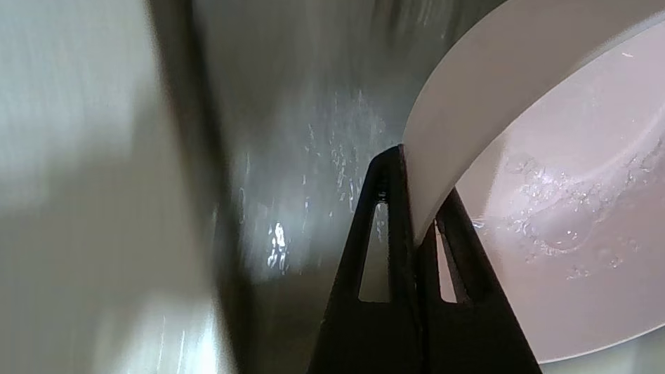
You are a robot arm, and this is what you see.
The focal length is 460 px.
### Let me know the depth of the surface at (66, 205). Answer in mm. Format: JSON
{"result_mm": 227}

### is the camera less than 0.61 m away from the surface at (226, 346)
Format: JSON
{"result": true}

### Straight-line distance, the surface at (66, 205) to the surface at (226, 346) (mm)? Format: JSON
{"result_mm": 107}

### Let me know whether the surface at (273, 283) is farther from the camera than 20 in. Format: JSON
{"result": false}

